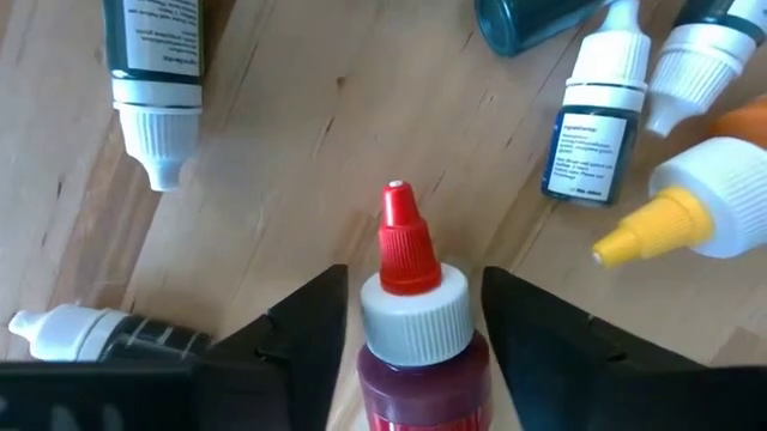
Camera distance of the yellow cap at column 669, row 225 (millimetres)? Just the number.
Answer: 91
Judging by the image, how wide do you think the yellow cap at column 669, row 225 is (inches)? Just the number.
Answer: 0.5
